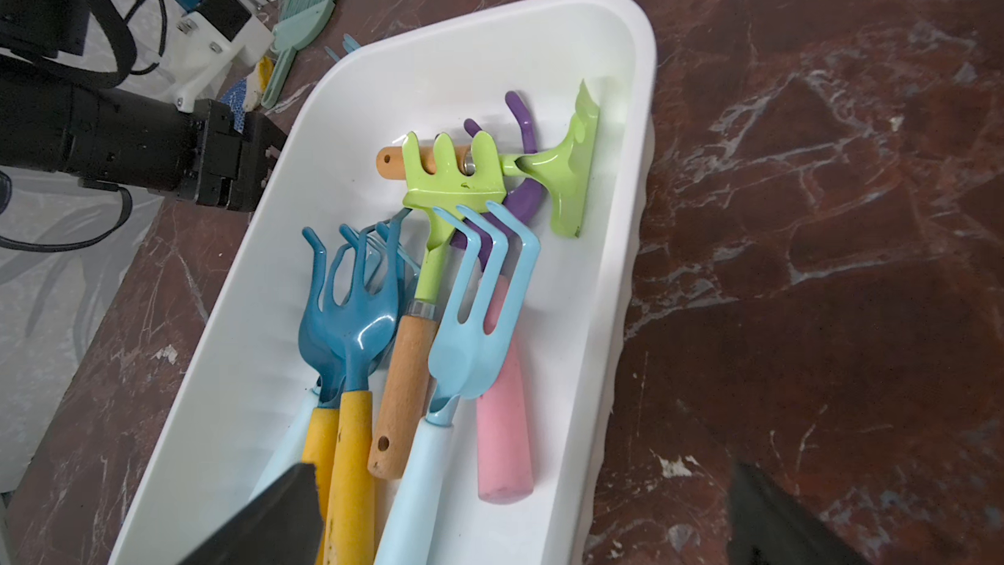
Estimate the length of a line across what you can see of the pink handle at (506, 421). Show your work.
Real size ≈ 2.4 cm
Opposite edges: (477, 421), (527, 421)
Size in pixels = 527 - 477 = 50 px
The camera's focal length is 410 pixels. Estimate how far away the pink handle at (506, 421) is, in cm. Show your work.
Depth = focal length · real size / size in pixels = 410 · 2.4 / 50 = 19.7 cm
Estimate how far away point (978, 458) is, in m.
0.133
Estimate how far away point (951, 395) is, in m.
0.141
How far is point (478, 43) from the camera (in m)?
0.238
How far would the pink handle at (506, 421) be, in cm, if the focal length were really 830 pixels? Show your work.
Depth = focal length · real size / size in pixels = 830 · 2.4 / 50 = 39.8 cm
